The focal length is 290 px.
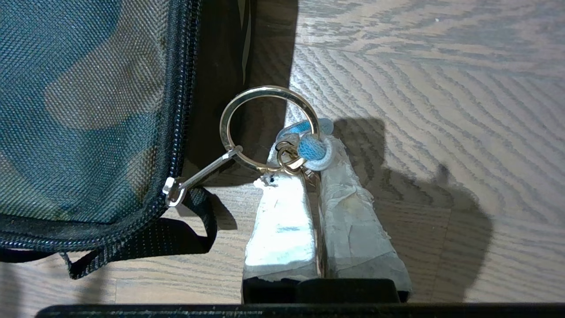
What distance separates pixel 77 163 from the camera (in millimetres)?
114

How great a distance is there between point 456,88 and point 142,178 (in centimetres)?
28.5

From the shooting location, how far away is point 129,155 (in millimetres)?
111

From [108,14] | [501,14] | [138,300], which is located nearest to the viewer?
[108,14]

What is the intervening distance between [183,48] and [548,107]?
33.7 centimetres

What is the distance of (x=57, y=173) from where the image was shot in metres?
0.12

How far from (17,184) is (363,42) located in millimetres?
269

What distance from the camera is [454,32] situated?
0.27 m

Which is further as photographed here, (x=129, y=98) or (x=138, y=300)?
(x=138, y=300)

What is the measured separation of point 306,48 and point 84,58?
0.20m

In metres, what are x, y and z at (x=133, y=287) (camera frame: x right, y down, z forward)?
(-0.165, 0.140, 0.309)

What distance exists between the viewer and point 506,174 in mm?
281

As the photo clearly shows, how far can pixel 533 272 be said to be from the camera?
291mm

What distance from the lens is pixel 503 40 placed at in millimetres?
266

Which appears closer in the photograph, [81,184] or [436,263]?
[81,184]

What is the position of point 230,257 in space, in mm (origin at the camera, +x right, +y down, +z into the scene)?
(-56, 103, 301)

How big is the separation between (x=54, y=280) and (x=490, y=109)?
48.9cm

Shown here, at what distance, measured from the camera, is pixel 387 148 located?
28.2 centimetres

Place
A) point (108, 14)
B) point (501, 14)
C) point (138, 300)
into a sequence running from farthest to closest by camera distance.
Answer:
point (138, 300), point (501, 14), point (108, 14)

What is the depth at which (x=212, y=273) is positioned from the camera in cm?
30.4

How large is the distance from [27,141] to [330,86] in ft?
0.75

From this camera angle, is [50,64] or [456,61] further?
[456,61]

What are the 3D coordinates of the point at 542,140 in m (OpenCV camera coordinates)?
(0.254, -0.019, 0.276)
